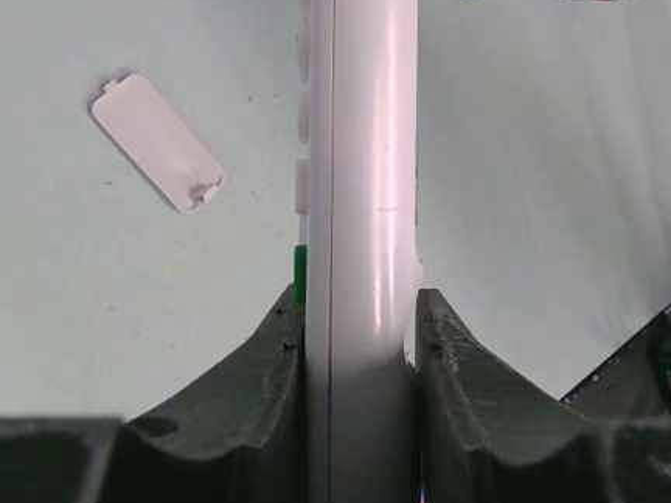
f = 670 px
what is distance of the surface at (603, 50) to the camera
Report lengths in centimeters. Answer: 47.0
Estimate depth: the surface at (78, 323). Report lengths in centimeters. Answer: 26.9
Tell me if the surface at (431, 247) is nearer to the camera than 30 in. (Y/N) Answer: Y
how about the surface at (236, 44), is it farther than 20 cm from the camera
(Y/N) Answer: Y
